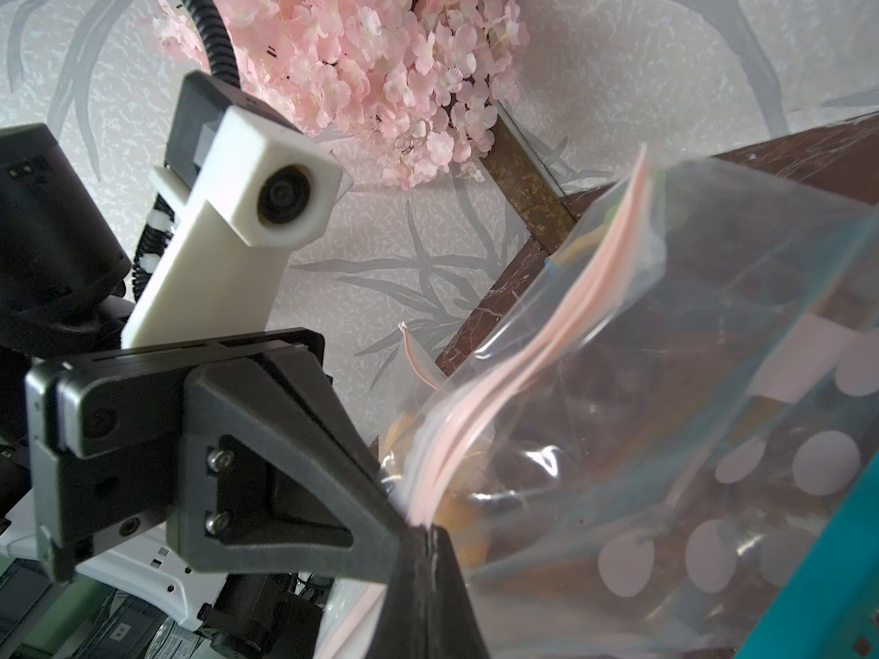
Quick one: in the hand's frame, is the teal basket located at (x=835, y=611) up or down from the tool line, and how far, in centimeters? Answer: down: 4 centimeters
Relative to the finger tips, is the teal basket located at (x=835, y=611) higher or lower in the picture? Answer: lower
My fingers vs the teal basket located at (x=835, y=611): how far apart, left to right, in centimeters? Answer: right: 13 centimeters
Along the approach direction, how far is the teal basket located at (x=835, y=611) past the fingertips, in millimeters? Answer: 8 millimeters
